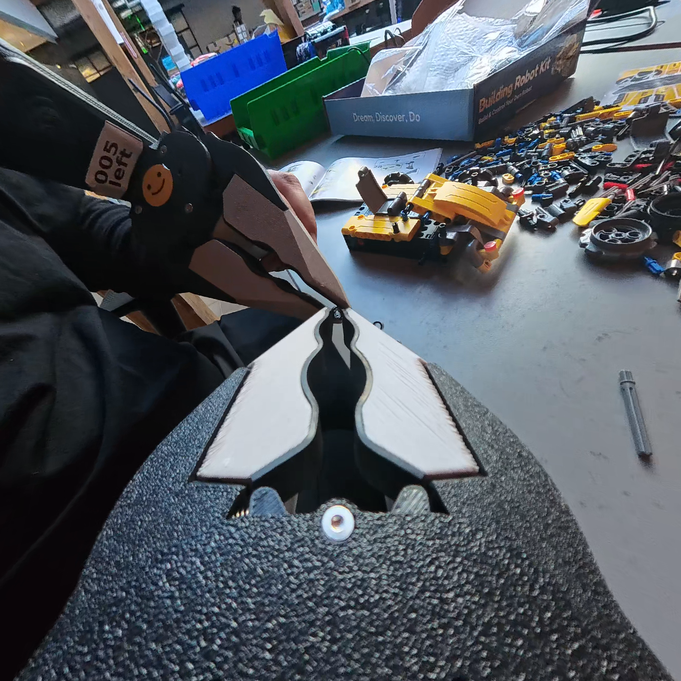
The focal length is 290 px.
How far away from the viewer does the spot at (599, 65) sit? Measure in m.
0.411 m.

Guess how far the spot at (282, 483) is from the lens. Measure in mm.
67 mm.

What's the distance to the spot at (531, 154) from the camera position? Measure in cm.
It's roughly 29.7 cm from the lens.

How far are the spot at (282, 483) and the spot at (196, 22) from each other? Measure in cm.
About 730.4 cm apart.

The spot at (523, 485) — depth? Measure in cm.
6.2 cm or so.

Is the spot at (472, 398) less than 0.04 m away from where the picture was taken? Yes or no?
No

